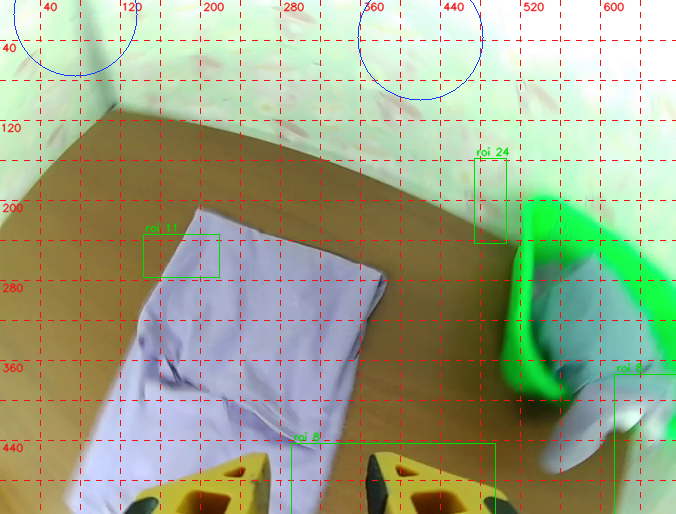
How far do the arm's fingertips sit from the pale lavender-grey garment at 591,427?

Around 0.275 m, I'd say.

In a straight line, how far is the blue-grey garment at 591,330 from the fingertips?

About 0.288 m.

